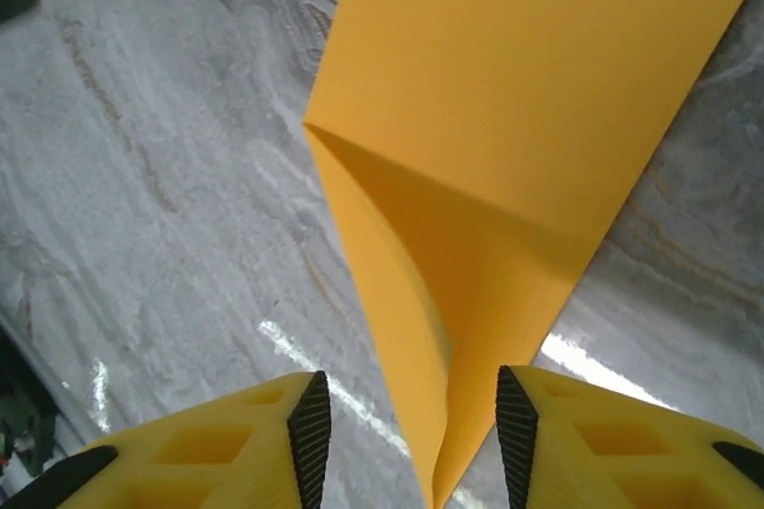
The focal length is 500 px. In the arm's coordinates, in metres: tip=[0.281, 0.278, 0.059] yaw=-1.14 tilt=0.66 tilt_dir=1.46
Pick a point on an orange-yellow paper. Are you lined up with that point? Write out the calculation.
Orange-yellow paper: pixel (520, 46)
Where the gripper would land, going straight down: (507, 320)
Error right in the picture ~ 0.003 m
Error up in the picture ~ 0.069 m
Picture right, in the arm's axes = (cos(yaw), sin(yaw)) = (cos(-1.14), sin(-1.14)) = (0.418, -0.909)
Picture up, in the arm's axes = (-sin(yaw), cos(yaw)) = (0.909, 0.418)
Move = error right * picture right + error up * picture up = 0.003 * (0.418, -0.909) + 0.069 * (0.909, 0.418) = (0.064, 0.026) m
New position = tip + move = (0.281, 0.278) + (0.064, 0.026) = (0.345, 0.304) m
Length of the move = sqrt(0.064**2 + 0.026**2) = 0.069 m
Lined up (within 0.02 m)? 0.069 >= 0.02, so no
